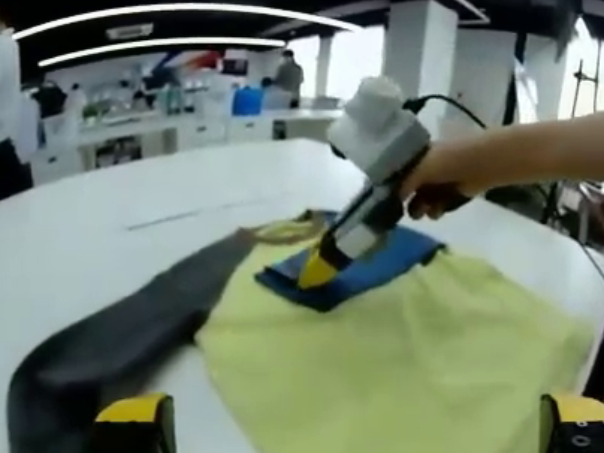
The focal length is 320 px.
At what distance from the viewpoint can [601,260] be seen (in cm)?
40.8

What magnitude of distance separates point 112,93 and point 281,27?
3.487m

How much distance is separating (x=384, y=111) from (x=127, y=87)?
622.7 cm

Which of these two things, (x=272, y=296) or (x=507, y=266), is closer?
(x=272, y=296)

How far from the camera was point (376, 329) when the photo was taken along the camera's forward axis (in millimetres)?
265

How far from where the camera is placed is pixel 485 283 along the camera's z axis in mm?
332

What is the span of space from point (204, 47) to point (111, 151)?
293.6cm

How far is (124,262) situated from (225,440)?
28.9cm

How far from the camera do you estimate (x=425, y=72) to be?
3.600 m

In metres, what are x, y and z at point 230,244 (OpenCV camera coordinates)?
(-0.093, 0.022, 0.406)

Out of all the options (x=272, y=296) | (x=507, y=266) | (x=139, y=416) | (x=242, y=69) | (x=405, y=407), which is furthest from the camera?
(x=242, y=69)

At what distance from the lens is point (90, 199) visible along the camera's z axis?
609 mm

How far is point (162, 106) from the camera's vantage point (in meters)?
4.799

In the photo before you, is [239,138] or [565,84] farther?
[565,84]

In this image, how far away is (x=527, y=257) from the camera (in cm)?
40.7

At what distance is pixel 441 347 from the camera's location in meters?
0.241

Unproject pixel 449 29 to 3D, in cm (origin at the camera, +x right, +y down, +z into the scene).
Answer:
(190.2, -289.8, 352.7)

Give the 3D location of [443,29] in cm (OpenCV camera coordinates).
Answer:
(178.5, -283.6, 348.8)

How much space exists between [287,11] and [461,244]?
5.439 meters

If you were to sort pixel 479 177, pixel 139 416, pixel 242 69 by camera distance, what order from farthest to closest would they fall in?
pixel 242 69, pixel 479 177, pixel 139 416

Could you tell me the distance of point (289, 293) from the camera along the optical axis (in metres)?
0.311

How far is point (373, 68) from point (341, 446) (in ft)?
18.362

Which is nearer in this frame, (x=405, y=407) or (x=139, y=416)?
(x=139, y=416)
